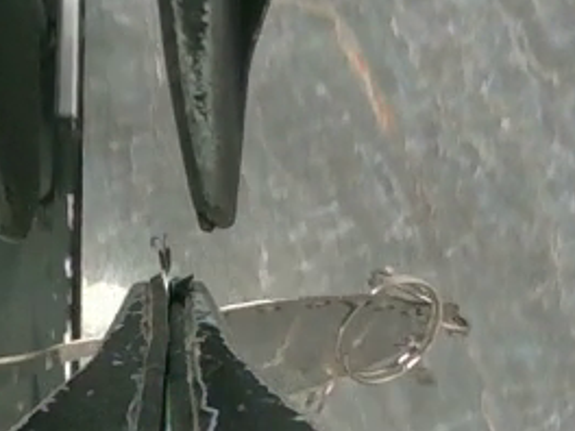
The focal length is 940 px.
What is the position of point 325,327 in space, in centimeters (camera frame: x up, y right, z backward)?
(-5.6, 1.7, -48.1)

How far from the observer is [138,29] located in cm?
52.9

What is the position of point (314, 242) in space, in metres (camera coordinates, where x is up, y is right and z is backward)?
(-0.014, 0.012, -0.497)

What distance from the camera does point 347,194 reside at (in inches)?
19.91

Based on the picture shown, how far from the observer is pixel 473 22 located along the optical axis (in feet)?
1.772

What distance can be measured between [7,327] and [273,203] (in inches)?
6.01

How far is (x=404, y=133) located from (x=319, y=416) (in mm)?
158

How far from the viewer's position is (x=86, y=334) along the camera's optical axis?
478mm

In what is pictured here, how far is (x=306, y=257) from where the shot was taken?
19.48 inches

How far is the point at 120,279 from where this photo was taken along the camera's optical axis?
19.11 inches

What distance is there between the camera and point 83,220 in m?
0.494

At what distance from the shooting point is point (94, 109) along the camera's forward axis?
1.683 feet

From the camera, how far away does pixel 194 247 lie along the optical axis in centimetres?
49.3

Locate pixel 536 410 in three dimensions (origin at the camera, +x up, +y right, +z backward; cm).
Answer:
(-9.5, 12.0, -47.9)

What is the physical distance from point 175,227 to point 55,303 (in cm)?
7.4

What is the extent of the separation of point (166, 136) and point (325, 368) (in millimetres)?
151
